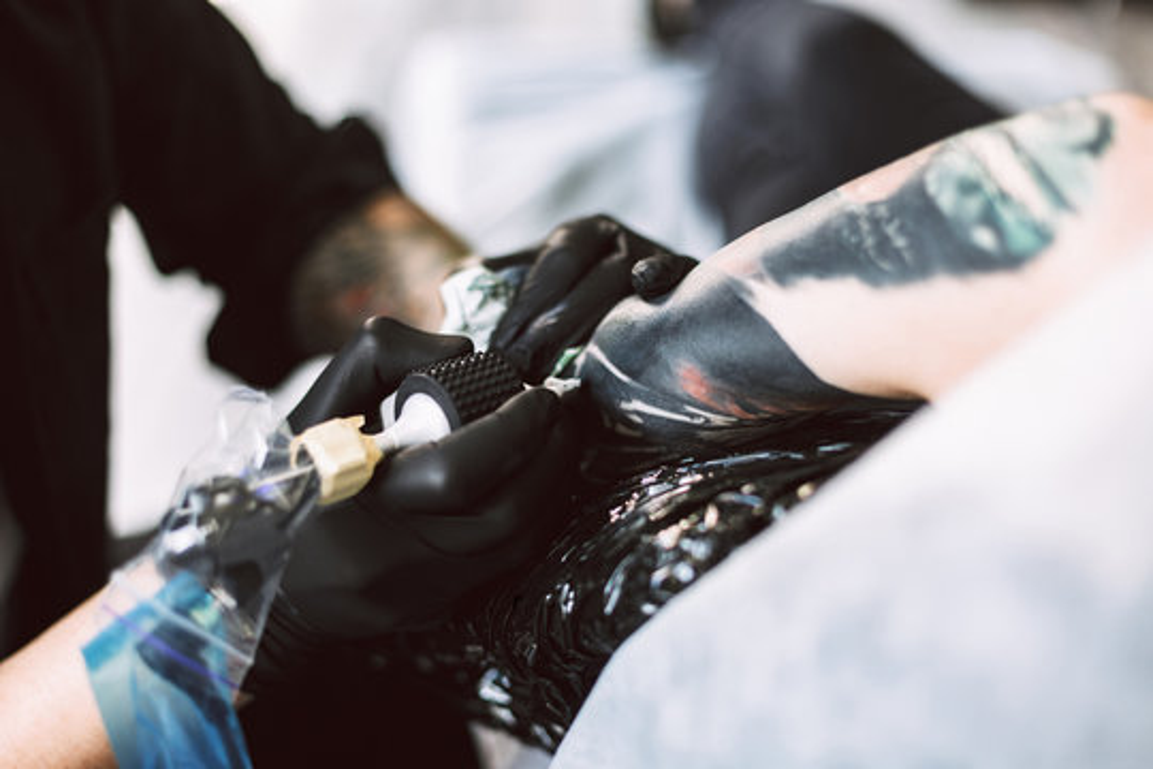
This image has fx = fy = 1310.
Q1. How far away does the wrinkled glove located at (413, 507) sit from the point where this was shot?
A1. That's 47.1 centimetres.

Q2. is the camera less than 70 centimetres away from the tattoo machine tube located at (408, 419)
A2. yes

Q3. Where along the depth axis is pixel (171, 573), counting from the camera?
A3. Pixel (171, 573) sits about 48.8 centimetres away.

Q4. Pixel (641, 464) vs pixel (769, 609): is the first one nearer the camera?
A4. no

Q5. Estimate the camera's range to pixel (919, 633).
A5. Somewhere near 40.0 centimetres.

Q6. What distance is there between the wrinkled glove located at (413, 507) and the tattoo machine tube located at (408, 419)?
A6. Just about 3.5 centimetres.

